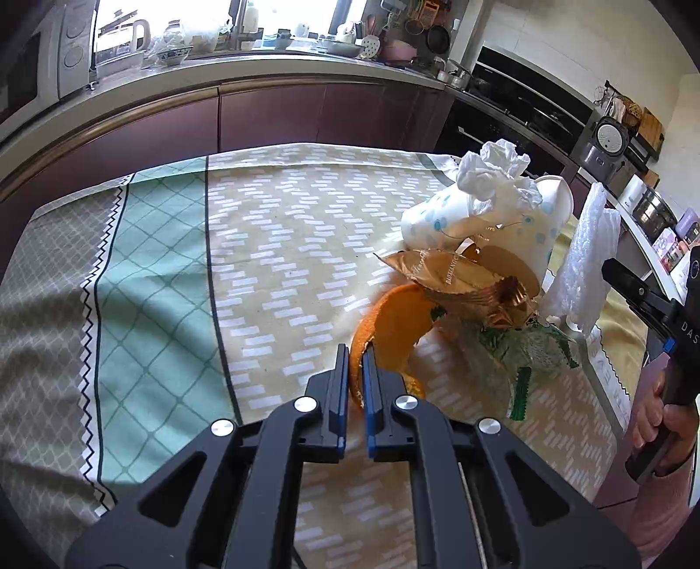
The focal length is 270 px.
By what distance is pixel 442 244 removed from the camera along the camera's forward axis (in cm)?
17.3

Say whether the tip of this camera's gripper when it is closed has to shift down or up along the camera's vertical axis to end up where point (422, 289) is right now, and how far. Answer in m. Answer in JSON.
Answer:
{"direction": "up", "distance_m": 0.031}

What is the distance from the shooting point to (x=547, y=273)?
0.264 meters

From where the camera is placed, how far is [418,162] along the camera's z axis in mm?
341

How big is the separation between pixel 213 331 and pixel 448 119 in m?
1.687

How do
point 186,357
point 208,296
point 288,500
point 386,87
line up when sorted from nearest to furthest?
point 288,500
point 186,357
point 208,296
point 386,87

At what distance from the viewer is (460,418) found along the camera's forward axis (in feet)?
0.437

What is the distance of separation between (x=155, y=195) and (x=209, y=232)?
0.084m

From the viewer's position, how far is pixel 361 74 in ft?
2.246

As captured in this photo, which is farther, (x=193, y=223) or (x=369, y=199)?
(x=369, y=199)

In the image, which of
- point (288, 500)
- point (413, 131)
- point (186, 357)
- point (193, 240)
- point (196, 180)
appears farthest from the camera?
point (413, 131)

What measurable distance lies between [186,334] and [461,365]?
16.5 centimetres

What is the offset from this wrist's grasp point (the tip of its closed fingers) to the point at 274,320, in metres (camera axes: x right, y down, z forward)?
(-0.044, -0.013, 0.018)

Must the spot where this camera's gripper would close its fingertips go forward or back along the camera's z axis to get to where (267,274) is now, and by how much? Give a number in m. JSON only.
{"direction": "forward", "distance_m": 0.037}

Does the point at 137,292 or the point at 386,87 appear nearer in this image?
the point at 137,292

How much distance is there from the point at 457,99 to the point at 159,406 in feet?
5.753

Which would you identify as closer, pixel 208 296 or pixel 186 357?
pixel 186 357

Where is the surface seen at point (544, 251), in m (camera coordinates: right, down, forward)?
(0.129, -0.021, 0.147)

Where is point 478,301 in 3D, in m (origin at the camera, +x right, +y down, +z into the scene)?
(0.061, 0.009, 0.121)

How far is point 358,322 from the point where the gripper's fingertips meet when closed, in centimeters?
2.9

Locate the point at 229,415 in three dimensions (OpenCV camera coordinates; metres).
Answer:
(-0.059, 0.063, 0.108)

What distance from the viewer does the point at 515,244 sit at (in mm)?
151

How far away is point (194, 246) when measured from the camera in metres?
0.165

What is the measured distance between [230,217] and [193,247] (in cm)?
4.1

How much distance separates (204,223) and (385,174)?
20.5cm

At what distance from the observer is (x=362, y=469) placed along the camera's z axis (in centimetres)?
10.5

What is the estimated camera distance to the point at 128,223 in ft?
0.527
